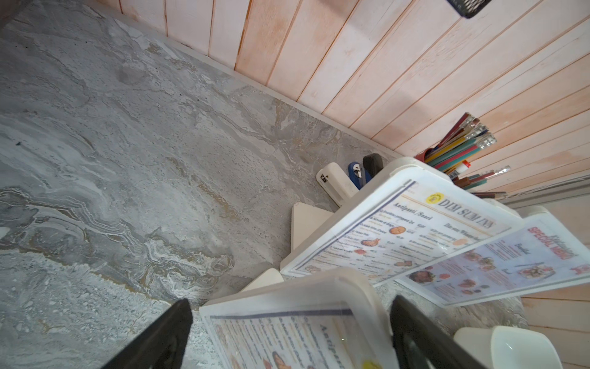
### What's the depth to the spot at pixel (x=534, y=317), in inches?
22.0 inches

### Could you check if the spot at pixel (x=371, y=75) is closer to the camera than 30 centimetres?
no

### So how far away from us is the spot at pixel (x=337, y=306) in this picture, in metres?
0.100 metres

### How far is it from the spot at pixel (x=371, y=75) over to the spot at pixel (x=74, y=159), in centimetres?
44.1 centimetres

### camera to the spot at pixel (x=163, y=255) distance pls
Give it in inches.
9.5 inches

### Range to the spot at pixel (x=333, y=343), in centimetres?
11.0 centimetres

